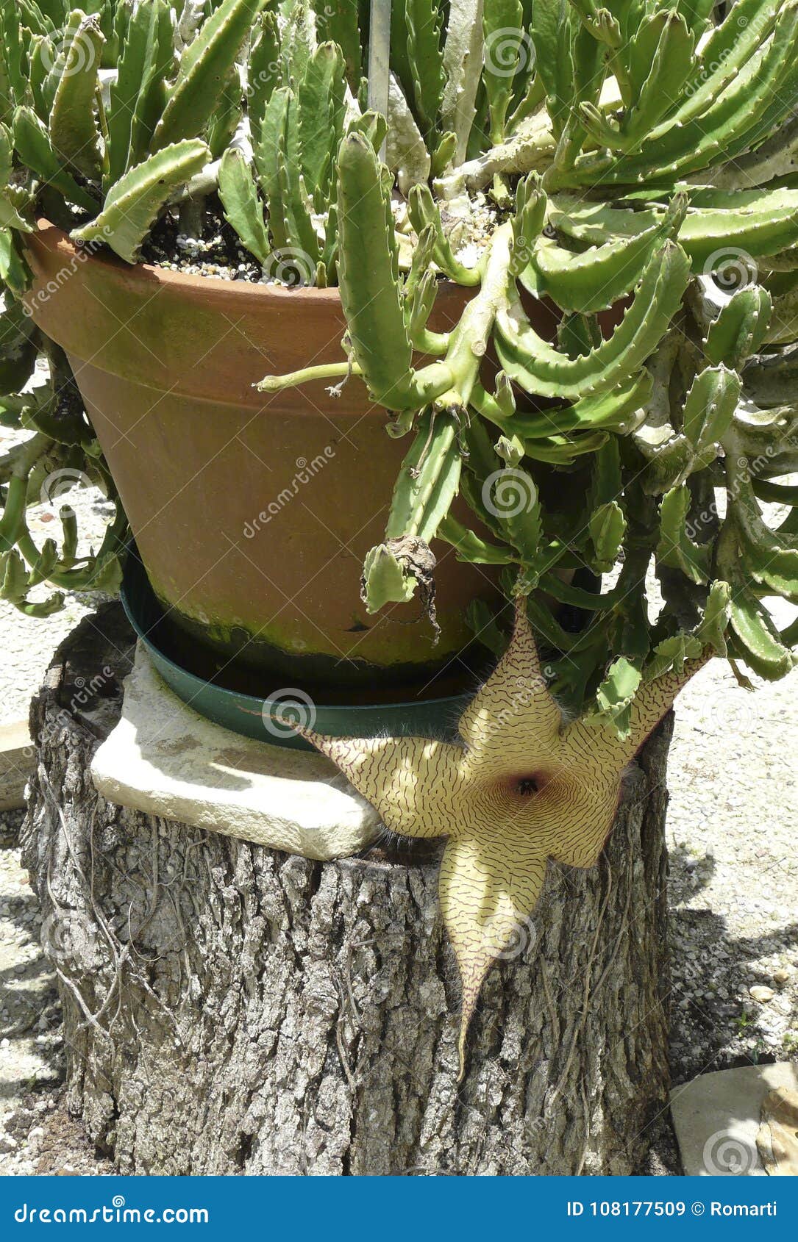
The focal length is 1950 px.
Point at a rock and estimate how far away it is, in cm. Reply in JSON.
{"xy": [226, 777], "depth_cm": 107.1}
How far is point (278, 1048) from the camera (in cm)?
110.3
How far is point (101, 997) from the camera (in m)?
1.19
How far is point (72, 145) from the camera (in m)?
1.00
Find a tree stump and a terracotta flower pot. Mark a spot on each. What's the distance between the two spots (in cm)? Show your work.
Tree stump: pixel (332, 981), depth ≈ 107.6 cm
Terracotta flower pot: pixel (248, 475), depth ≈ 100.2 cm
Difference in the image plane ≈ 27.7 cm
Depth difference = 107.6 − 100.2 = 7.4 cm
Straight-line distance = √(difference in the image plane² + depth difference²) = √(27.7² + 7.4²) = 28.7 cm
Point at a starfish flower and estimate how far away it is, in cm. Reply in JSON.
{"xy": [501, 797], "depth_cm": 104.7}
